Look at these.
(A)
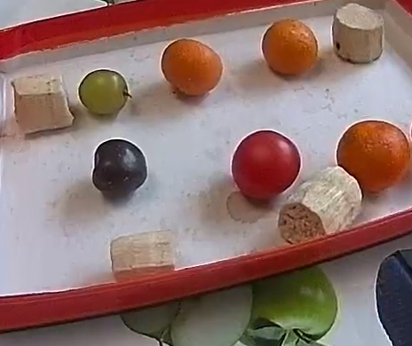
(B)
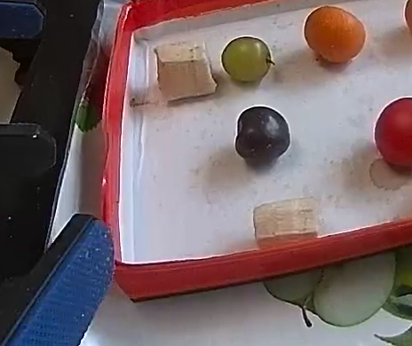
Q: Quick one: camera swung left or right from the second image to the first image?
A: right
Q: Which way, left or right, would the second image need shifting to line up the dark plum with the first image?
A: left
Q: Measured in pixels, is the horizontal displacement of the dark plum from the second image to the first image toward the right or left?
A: left
